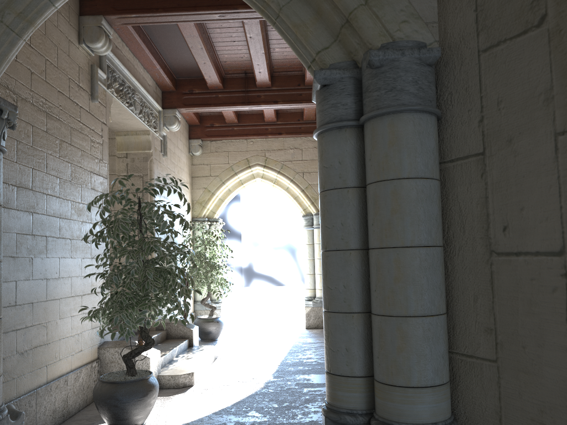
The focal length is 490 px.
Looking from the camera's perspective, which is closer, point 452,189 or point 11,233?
point 452,189

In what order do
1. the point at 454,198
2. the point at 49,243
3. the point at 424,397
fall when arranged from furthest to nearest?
the point at 49,243
the point at 454,198
the point at 424,397

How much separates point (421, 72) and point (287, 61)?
425cm

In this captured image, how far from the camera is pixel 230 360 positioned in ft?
17.0

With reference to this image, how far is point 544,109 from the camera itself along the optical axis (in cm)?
143

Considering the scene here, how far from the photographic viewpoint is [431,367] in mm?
1625

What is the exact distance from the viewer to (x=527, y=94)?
147 cm

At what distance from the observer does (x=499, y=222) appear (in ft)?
5.14

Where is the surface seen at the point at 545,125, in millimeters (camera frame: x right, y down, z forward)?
(761, -320, 1424)

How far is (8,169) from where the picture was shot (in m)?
2.75

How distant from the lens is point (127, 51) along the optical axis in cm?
482

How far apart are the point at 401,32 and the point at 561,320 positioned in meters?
1.07

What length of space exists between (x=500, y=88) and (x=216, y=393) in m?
3.13

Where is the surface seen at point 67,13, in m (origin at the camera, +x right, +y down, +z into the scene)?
(-1.56, -1.60, 3.54)

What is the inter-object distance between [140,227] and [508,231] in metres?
2.36

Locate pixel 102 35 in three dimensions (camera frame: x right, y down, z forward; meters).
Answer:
(-1.37, -1.52, 3.72)

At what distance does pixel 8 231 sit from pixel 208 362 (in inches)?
101

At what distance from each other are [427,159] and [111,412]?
2.42 meters

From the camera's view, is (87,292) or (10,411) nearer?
(10,411)

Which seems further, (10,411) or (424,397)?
(10,411)

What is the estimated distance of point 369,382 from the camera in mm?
1786

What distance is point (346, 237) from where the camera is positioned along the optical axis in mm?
1819

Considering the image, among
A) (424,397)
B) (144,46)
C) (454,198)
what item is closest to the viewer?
(424,397)
